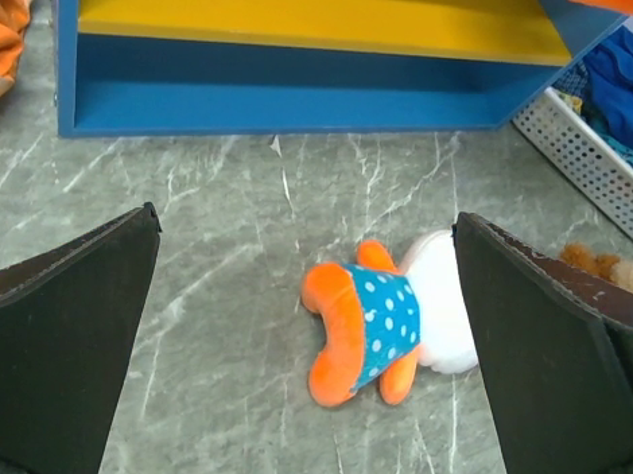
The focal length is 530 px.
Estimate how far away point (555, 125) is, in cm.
64.6
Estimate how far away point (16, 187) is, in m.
0.408
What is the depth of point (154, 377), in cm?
37.9
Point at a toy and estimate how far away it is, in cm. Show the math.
Pixel: (392, 321)
Endpoints: (375, 241), (397, 403)
Size in pixels = √((397 − 375)² + (403 − 241)²) = 163 px
Physical size ≈ 13.1 cm
Distance = focal length × physical size ÷ size in pixels = 530 × 13.1 ÷ 163 = 42.6 cm
